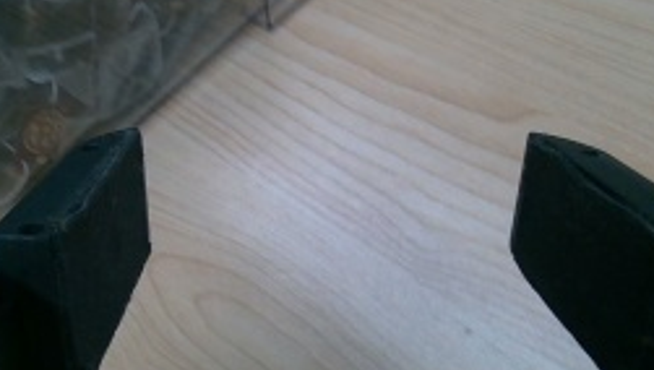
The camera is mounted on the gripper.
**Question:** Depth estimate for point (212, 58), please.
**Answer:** about 0.231 meters

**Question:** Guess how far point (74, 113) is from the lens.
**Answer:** about 0.180 meters

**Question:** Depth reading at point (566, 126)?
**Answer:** about 0.212 meters

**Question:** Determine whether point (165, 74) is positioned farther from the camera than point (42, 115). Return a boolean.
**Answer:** true

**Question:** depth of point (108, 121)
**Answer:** about 0.195 meters

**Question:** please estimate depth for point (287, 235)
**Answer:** about 0.188 meters

